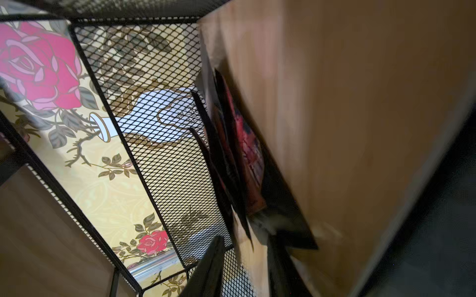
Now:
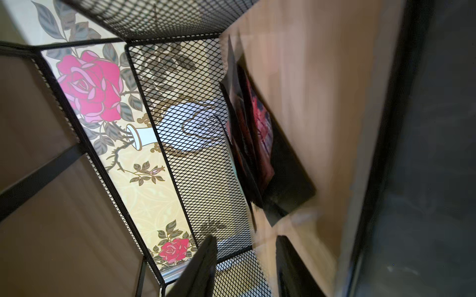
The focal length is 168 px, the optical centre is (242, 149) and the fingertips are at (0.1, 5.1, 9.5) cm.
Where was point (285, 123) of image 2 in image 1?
[279, 155]
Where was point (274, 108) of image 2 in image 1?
[266, 131]
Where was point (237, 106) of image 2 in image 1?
[215, 117]
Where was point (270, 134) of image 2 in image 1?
[261, 163]
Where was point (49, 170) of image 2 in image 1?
out of view
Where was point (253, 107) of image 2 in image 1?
[236, 126]
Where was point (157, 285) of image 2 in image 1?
[133, 293]
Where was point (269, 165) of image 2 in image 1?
[259, 194]
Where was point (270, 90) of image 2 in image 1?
[262, 106]
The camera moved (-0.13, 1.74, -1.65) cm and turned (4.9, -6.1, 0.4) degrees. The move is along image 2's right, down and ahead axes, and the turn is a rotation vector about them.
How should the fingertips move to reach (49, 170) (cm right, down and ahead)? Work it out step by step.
Match in image 1: out of view, so can't triangulate
Depth ≈ 11.8 cm
Right of the camera = (x − centre x) × depth / focal length = (49 − 242) × 11.8 / 168 = -13.6 cm
Down from the camera = (y − centre y) × depth / focal length = (170 − 149) × 11.8 / 168 = 1.5 cm
Offset = (right, down, depth) − fingertips = (-13.6, 1.5, 11.8) − (0.1, 5.1, 9.5) = (-13.7, -3.6, 2.3) cm
Between the fingers? no
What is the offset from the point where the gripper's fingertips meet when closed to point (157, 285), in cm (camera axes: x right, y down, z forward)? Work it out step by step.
Match in image 1: (133, 293)
Lens distortion: small
Corrected for the turn = (133, 293) rotated by (-4.9, 6.1, -0.4) degrees = (151, 310)
Disparity in y = 310 − 285 = 25 px
Pixels from centre = 310 − 149 = 161 px
Depth = (focal length × move down − pixels from centre × move ahead) / disparity = (168 × 1.74 − 161 × (-1.65)) / 25 = (292.32 − (-265.65)) / 25 = 557.97 / 25 = 22.3 cm
Right of the camera ≈ -11.4 cm
Down from the camera ≈ 17.0 cm
Offset = (right, down, depth) − fingertips = (-11.4, 17.0, 22.3) − (0.1, 5.1, 9.5) = (-11.5, 11.9, 12.8) cm
Between the fingers? no
